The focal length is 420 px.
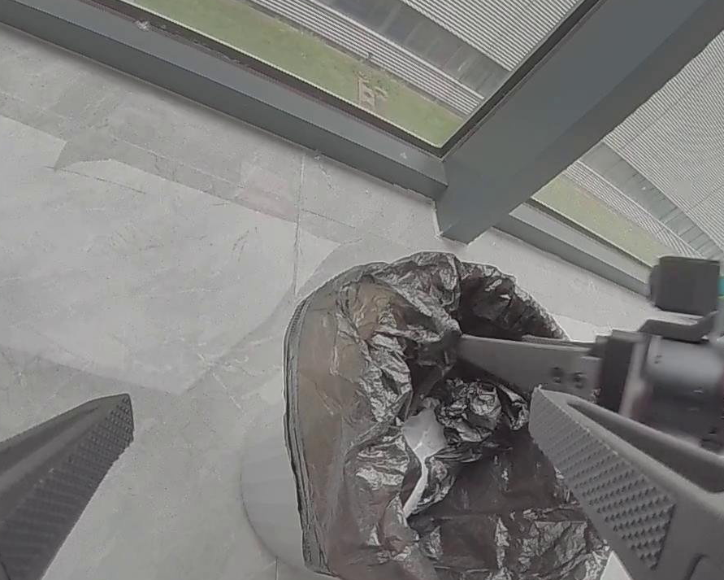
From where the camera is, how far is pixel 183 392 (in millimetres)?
379

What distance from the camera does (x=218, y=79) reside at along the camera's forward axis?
51.6 centimetres

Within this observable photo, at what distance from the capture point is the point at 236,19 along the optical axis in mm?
504

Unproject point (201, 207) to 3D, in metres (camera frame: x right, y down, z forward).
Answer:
(-0.190, -0.093, 0.473)

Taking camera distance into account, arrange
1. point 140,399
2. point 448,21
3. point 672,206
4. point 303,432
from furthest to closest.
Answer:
point 672,206 → point 448,21 → point 140,399 → point 303,432

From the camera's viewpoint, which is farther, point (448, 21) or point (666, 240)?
point (666, 240)

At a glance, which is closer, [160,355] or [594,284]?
[160,355]

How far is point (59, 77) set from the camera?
0.413 m

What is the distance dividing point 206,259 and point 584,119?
51.8 centimetres

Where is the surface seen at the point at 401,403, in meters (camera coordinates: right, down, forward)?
(0.019, 0.054, 0.202)

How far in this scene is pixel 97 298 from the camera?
1.188 feet

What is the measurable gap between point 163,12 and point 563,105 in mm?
600

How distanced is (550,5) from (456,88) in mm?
201

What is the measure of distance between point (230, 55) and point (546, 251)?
30.28 inches

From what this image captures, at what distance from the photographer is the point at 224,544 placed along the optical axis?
34.3 cm

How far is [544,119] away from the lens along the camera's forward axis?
555mm

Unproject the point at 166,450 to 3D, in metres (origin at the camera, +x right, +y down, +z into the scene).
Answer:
(-0.167, 0.147, 0.349)

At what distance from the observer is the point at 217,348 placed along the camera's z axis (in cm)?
41.7

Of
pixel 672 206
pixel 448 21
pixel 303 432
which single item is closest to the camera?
pixel 303 432

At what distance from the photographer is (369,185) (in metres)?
0.673

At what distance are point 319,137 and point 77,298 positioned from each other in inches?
16.28

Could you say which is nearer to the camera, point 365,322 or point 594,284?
point 365,322

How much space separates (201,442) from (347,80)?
54.6 cm
